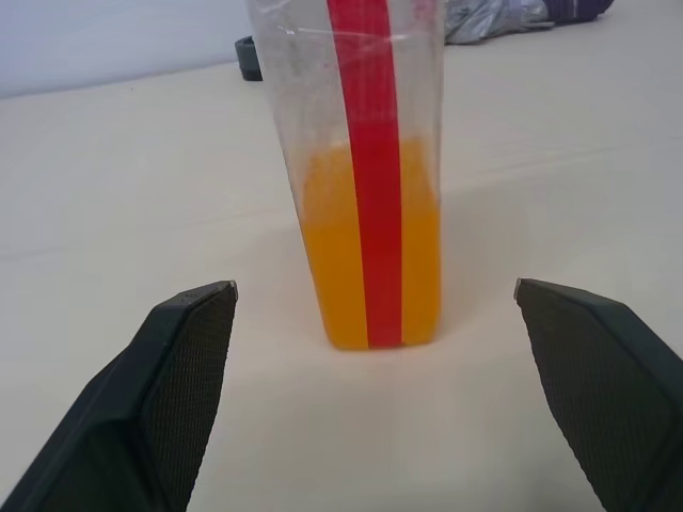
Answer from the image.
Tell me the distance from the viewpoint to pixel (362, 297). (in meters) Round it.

0.13 meters.

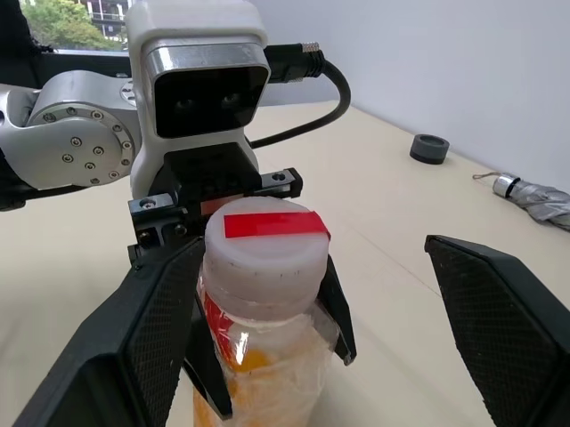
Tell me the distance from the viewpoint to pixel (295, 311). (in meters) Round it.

0.12 meters.

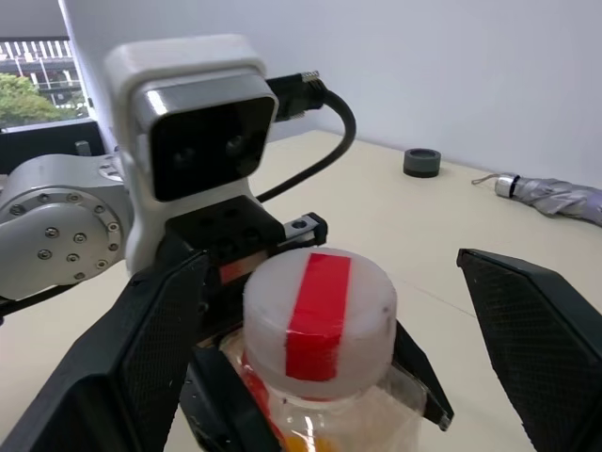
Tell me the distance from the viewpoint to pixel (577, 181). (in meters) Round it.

0.54 meters.

